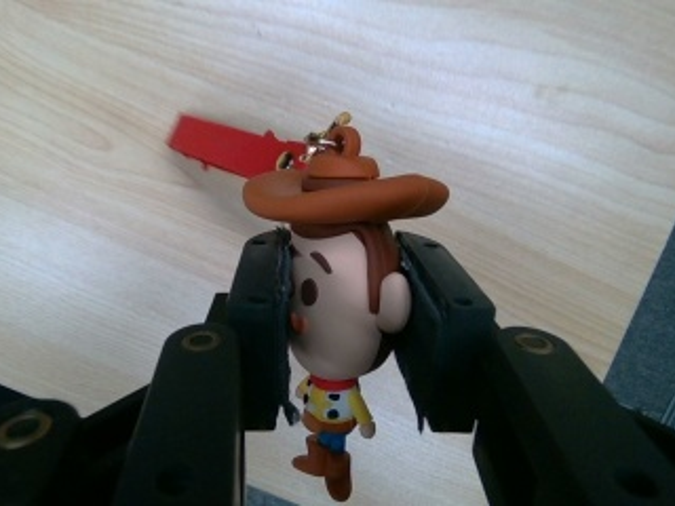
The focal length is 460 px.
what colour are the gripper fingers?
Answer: Black
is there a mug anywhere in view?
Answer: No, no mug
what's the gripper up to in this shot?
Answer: It's gripping a small toy figure by the head over a table.
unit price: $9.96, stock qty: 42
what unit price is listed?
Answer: $9.96
In terms of distance from the camera, does the small cowboy figure keychain near <336, 317> exceed the red strap near <220, 146>?
Answer: No
